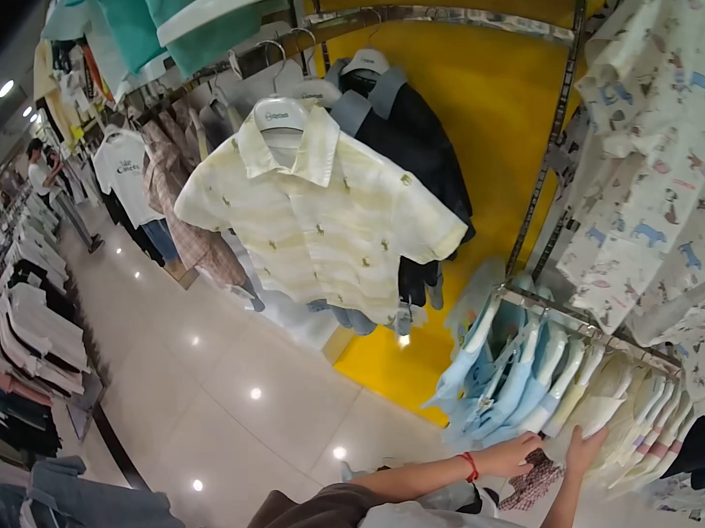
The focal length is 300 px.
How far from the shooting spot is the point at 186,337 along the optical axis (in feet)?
5.37

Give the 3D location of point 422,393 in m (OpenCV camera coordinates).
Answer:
(0.274, 0.524, 1.123)

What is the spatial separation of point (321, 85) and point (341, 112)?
0.05 m

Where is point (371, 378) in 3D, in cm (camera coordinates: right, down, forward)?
(7.2, 49.5, 125.0)

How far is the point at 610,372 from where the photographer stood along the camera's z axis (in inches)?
18.35

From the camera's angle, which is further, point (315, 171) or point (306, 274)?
point (306, 274)

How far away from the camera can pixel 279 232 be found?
19.51 inches

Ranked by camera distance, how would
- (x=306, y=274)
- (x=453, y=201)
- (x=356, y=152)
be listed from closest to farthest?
1. (x=356, y=152)
2. (x=453, y=201)
3. (x=306, y=274)

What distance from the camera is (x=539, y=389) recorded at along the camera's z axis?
452 mm

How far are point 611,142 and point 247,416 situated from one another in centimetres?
167.9

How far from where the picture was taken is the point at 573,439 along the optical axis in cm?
36.7

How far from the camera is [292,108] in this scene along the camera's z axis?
1.073ft

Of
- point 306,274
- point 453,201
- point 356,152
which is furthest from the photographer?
point 306,274

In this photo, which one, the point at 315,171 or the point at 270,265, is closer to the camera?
the point at 315,171

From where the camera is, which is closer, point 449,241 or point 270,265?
point 449,241

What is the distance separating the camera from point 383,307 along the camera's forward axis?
551 mm

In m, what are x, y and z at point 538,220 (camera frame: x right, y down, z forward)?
(0.406, -0.105, 0.575)

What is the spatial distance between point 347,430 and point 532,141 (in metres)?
1.33

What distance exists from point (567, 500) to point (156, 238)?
5.887 feet

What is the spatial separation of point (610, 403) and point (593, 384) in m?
0.14

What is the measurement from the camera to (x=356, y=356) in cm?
131.5

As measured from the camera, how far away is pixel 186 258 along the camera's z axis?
0.68 metres

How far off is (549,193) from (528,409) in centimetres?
43.6
